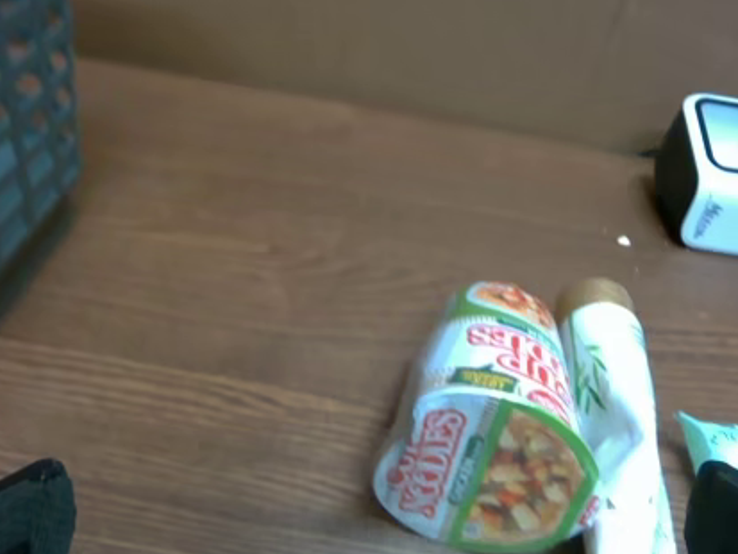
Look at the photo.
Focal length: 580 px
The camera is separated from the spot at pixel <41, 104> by 0.31 m.
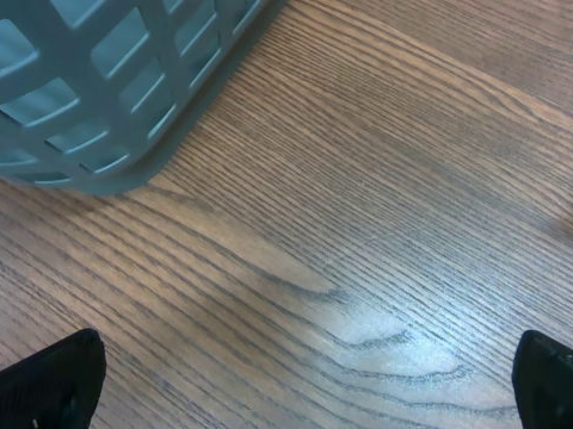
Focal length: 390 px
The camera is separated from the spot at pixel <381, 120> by 0.22 m.
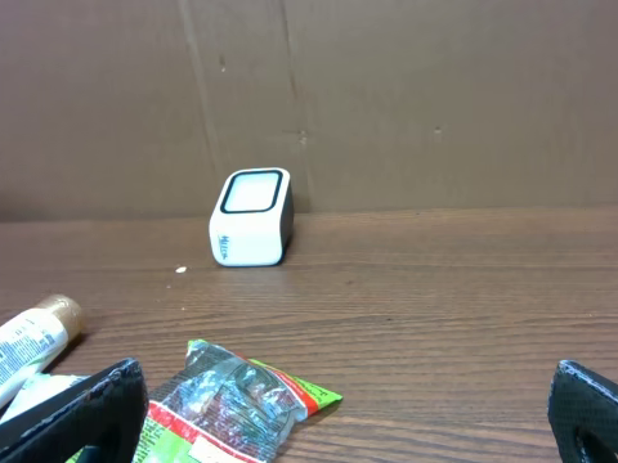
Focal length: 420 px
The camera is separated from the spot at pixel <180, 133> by 0.66 m.
